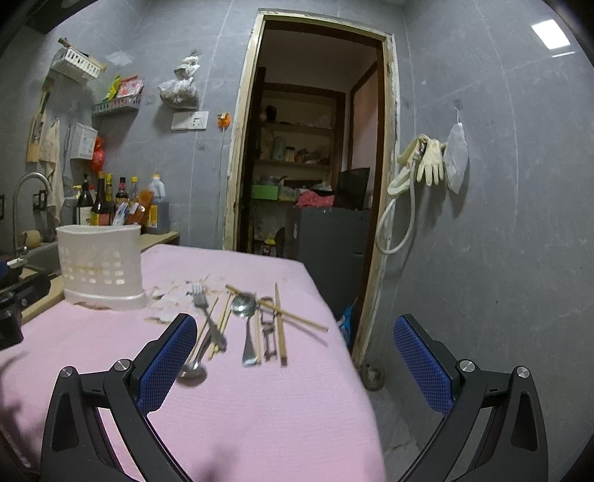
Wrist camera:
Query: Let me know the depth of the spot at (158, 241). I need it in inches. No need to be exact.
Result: 29
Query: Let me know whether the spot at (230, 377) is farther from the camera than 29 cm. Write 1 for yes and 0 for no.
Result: 0
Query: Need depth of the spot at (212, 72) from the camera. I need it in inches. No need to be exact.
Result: 32
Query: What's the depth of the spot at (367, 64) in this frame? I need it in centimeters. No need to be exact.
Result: 148
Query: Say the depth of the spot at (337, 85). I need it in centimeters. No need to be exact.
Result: 198
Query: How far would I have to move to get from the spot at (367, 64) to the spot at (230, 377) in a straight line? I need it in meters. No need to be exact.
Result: 2.17
